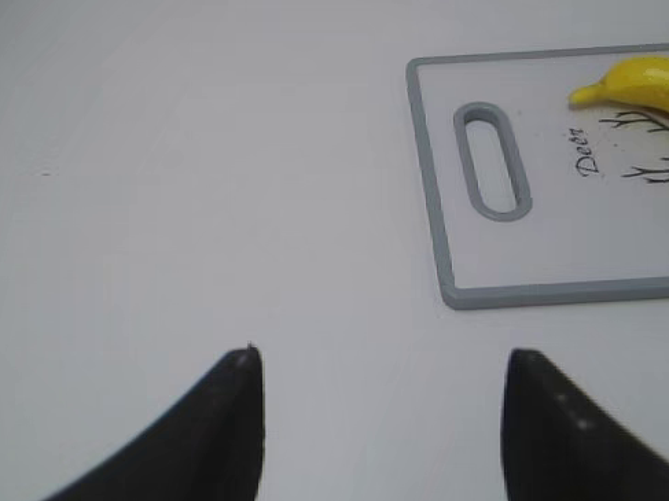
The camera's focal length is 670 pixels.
What's nearer the camera in this picture, the spot at <337, 56> or the spot at <537, 151>?

The spot at <537, 151>.

How far is the spot at <638, 470> away from the spot at <478, 309>? No need to be exact. Don't use digits.

Thirty-two centimetres.

which is deeper the spot at <638, 470> or the spot at <302, 6>

The spot at <302, 6>.

